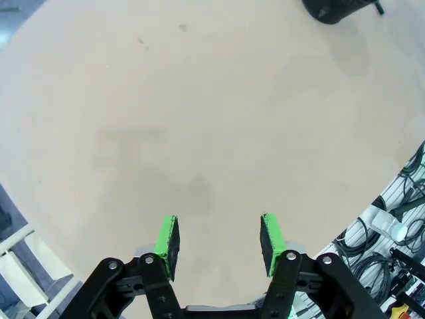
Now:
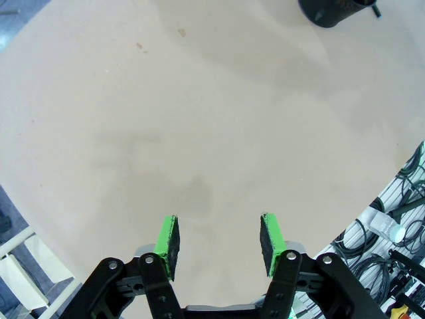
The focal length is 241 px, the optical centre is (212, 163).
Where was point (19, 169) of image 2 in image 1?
[18, 167]
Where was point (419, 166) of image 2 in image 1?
[421, 165]
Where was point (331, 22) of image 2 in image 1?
[335, 19]
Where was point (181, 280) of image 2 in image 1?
[182, 280]
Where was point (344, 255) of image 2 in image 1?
[345, 253]
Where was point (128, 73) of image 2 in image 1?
[128, 69]
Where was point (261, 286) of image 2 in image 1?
[262, 283]
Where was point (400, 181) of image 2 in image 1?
[402, 179]
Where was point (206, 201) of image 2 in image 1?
[207, 200]
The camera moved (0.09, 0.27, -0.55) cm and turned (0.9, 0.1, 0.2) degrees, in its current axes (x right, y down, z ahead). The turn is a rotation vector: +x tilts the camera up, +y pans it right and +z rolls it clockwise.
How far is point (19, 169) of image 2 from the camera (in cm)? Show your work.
Match in image 1: (18, 167)
Lens distortion: too large to triangulate
Depth by eye ~ 28.7 cm
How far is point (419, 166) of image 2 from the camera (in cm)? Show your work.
Match in image 1: (421, 165)
Lens distortion: too large to triangulate
Depth by eye ~ 53.7 cm
